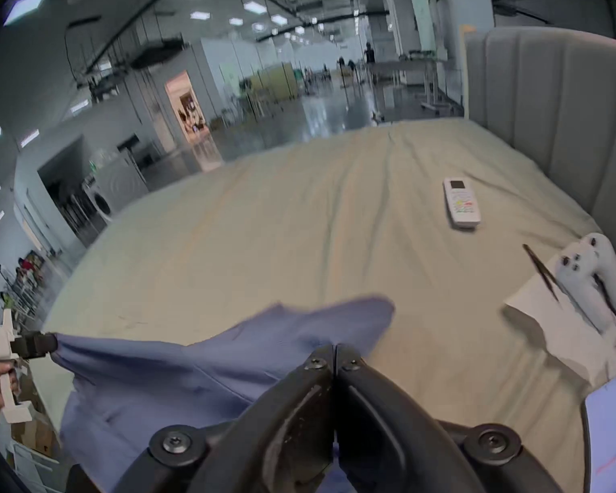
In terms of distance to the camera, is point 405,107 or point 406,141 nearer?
point 406,141

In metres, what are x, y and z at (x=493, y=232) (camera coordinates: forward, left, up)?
(0.274, -0.283, 0.022)

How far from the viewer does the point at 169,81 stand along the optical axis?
206.40 inches

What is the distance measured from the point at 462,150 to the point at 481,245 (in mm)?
351

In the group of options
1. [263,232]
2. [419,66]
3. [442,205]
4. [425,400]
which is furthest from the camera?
[419,66]

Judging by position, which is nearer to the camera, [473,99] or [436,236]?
[436,236]

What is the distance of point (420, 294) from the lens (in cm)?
25.3

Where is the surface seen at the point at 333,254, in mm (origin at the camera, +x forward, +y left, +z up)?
(347, -38, -12)

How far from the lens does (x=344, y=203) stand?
43.5 cm

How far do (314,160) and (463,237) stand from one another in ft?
1.57

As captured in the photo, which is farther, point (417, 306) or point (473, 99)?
point (473, 99)

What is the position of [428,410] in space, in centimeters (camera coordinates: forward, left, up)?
(16.0, -11.0, -15.8)

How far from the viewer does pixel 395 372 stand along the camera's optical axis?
20.0 centimetres

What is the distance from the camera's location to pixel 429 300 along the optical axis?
0.24m

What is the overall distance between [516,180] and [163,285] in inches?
30.63

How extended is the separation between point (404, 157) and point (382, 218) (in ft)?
0.85

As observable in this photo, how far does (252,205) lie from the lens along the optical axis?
1.777 feet

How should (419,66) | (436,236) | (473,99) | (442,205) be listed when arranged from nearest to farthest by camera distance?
(436,236) < (442,205) < (473,99) < (419,66)

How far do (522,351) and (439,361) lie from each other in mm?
100

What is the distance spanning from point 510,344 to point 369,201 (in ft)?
1.09

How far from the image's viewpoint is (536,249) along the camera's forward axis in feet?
0.73

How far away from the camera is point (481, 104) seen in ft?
1.64

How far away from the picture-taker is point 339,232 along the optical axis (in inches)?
14.93
